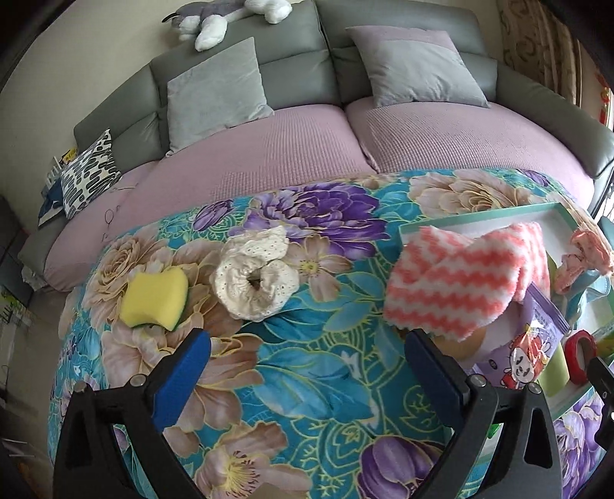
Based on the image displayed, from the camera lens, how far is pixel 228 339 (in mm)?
219

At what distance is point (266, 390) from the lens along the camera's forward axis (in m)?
0.18

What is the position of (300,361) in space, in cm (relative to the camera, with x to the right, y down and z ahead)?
(-0.5, 8.5, 19.3)

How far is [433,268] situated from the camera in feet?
0.51

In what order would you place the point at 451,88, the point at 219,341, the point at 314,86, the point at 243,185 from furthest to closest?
the point at 314,86, the point at 451,88, the point at 243,185, the point at 219,341

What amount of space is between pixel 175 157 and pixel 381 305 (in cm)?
73.4

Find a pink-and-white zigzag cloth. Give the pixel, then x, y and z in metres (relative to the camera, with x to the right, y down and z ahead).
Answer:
(464, 280), at (0.110, 0.011, 0.136)

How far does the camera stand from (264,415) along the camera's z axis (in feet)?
0.56

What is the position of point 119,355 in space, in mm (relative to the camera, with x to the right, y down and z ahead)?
(-251, 123, 227)

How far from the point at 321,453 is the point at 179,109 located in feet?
3.13

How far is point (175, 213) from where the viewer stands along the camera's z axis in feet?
1.34

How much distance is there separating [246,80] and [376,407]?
875 millimetres

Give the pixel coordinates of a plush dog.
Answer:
(226,15)

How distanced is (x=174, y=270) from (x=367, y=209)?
0.828ft

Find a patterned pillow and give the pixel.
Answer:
(89, 172)

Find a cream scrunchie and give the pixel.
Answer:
[255, 278]

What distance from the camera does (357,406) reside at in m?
0.16

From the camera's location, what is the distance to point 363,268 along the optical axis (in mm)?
237

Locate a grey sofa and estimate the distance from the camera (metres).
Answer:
[291, 69], 0.634 metres

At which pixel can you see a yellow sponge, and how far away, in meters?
[155, 297], 0.234 meters

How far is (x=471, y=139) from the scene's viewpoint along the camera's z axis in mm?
356

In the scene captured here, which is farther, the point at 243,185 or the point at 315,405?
the point at 243,185
